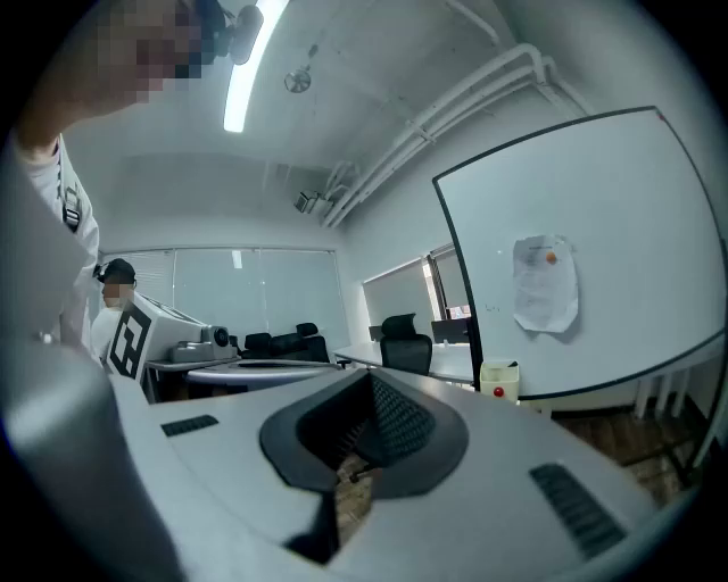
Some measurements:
depth from camera for the point at (302, 341)
Answer in a sentence. As far as I can tell, the point at (302, 341) is 1.58 metres from the camera.
Need the camera-distance difference: the point at (349, 149) minus the point at (280, 379). Answer in a sentence. From the camera, the point at (349, 149) is more distant than the point at (280, 379) by 2.06 metres.
Find the distance between the point at (354, 348) and the camera. Answer in a sentence. The distance from the camera to the point at (354, 348) is 2.42 metres.
What is the depth value of the point at (255, 154)? Answer in a sentence. From the lens, the point at (255, 154) is about 1.93 metres away.
Looking at this photo, what's the depth of the point at (218, 321)? Answer in a sentence. Along the camera's viewing axis, the point at (218, 321) is 1.74 metres out.
So how far away from us is the point at (317, 218) in this picture? Answer in a sentence. As far as I can tell, the point at (317, 218) is 2.88 metres from the camera.
So how far is the point at (302, 341) from the point at (280, 379)? Answer in a sentence. From the point at (302, 341) to the point at (280, 379) it is 1.67 metres.
